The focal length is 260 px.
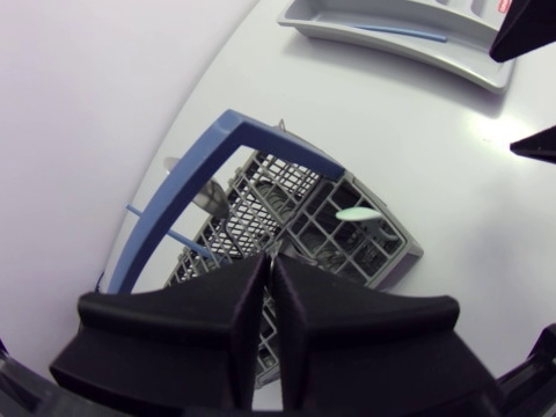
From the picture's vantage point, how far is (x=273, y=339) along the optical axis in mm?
175

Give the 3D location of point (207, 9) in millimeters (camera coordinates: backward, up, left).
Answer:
(-490, 482, 168)

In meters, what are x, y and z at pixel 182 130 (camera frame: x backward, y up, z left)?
(-0.575, 0.184, 0.227)

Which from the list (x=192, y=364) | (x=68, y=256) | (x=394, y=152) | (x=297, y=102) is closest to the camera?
(x=192, y=364)

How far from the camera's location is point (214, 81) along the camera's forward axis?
53.7cm

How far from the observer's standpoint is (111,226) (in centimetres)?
69.2

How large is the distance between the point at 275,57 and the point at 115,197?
1.874ft

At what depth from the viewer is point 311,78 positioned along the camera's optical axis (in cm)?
36.2

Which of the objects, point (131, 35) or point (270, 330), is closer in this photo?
point (270, 330)

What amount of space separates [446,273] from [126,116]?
694 millimetres

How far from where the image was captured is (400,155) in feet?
0.86

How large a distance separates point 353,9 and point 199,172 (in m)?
0.40

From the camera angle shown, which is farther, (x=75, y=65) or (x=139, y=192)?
(x=139, y=192)

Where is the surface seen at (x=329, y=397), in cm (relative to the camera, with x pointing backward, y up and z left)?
(-3.1, -2.8, -0.8)

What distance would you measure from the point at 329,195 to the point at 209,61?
0.59 m

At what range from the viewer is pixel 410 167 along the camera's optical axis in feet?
0.83

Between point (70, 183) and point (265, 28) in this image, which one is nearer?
point (265, 28)

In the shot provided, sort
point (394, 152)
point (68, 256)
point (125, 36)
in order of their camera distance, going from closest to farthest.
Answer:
point (394, 152) < point (125, 36) < point (68, 256)

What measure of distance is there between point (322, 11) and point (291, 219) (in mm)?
405

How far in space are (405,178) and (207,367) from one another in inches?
10.52

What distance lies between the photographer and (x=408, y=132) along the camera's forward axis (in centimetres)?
25.9

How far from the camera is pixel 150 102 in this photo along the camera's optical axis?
56.1 cm

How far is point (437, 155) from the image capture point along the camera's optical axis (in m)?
0.23
